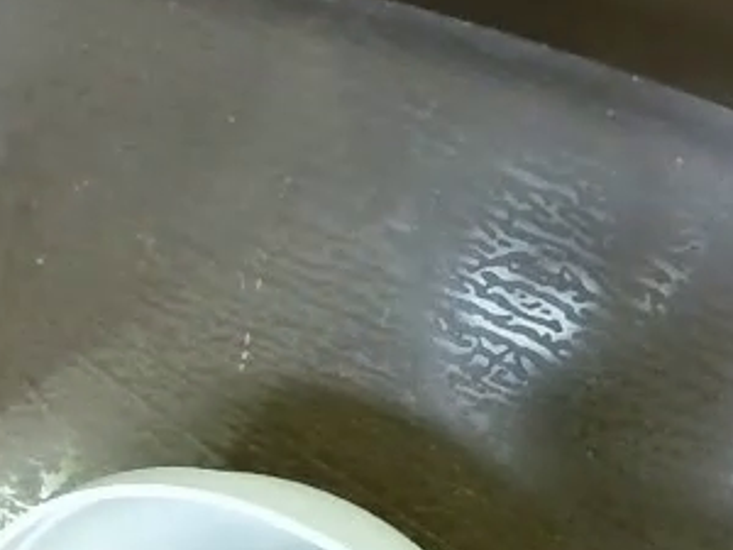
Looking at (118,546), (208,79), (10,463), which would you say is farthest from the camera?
(10,463)

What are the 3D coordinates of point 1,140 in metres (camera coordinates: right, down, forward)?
(-0.085, -0.033, 0.195)

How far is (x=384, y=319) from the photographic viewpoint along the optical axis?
0.17 metres

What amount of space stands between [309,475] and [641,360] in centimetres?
7.1

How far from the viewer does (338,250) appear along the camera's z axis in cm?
17.4

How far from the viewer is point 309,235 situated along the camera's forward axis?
17.5 cm

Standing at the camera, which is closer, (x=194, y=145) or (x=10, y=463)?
(x=194, y=145)

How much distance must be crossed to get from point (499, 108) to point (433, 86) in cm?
1.3

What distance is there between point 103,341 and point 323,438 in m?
0.06

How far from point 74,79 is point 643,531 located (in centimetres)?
15.3

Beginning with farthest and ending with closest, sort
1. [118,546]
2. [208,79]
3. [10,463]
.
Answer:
[10,463] > [208,79] > [118,546]

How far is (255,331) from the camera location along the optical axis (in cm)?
18.0

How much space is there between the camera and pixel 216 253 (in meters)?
0.18

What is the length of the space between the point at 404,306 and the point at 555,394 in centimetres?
3.4

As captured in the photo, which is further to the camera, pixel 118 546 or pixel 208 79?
pixel 208 79

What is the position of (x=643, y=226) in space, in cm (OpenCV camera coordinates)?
(5.0, -1.0, 15.7)

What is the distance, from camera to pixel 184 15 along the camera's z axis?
0.18 meters

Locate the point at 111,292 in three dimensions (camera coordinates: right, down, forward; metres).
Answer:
(-0.056, 0.003, 0.189)

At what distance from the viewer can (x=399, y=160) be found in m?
0.17

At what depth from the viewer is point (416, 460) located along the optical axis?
17.3 centimetres

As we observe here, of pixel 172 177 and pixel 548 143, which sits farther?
pixel 172 177

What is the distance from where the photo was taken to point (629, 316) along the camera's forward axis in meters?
0.16
